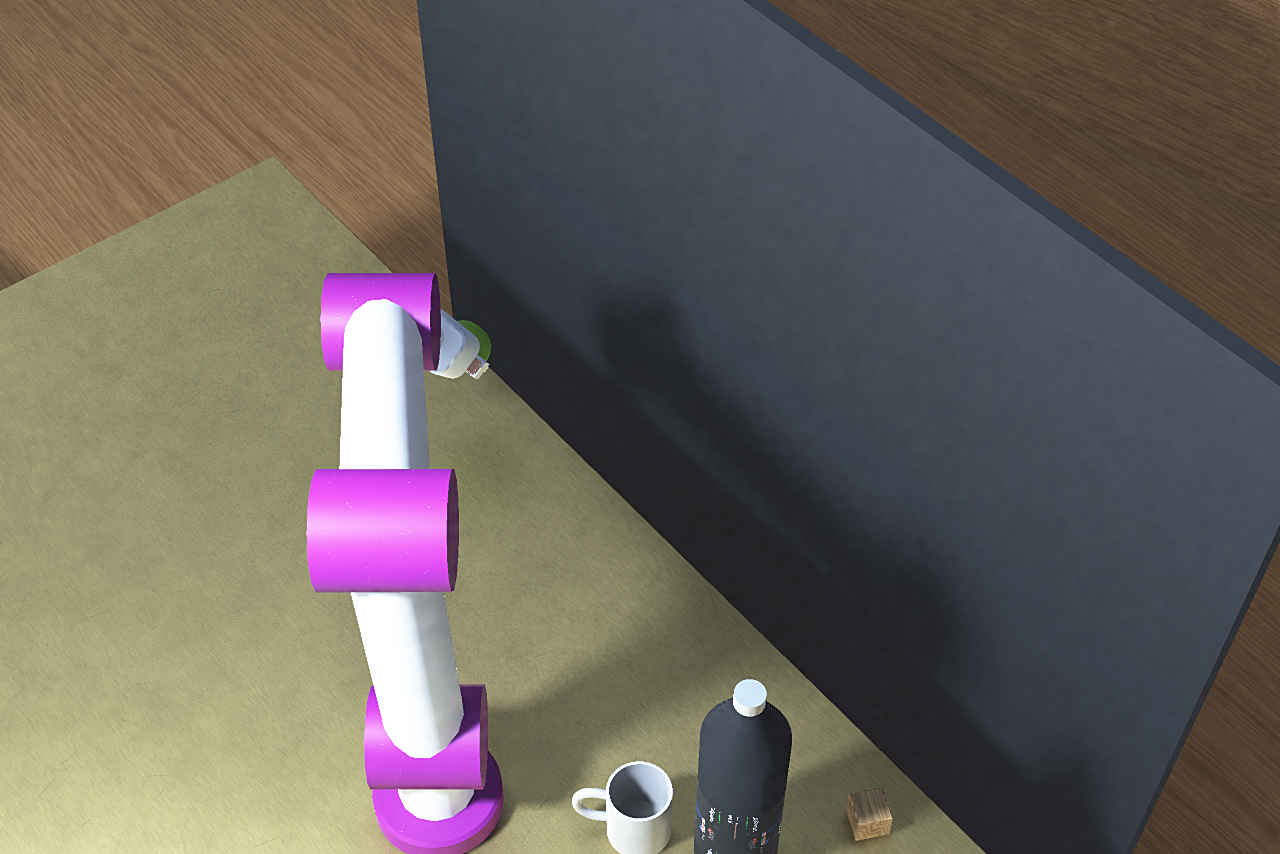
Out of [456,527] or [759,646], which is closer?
[456,527]

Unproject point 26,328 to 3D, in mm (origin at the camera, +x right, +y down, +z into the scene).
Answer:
(-811, -130, 2342)

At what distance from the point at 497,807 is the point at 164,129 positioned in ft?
8.385

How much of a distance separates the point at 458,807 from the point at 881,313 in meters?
0.721

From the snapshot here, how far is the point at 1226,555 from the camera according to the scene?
174.5 cm

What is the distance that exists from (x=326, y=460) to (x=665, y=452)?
63.3cm

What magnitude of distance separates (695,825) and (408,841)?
298 millimetres

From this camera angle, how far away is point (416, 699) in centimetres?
164.5

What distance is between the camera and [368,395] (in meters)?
1.633

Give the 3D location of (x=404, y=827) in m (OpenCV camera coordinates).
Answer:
(-0.245, 0.416, 1.842)

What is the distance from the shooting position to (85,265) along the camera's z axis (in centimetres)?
241.7

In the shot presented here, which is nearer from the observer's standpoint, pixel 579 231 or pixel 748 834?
pixel 748 834

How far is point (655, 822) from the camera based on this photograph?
1.805m

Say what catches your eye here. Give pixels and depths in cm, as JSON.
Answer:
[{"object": "block", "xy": [869, 814], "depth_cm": 185.1}]

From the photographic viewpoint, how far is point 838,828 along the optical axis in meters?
1.881

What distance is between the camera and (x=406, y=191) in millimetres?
3864

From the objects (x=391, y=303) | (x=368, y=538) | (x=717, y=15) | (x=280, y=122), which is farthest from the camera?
(x=280, y=122)

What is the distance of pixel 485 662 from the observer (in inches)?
79.22
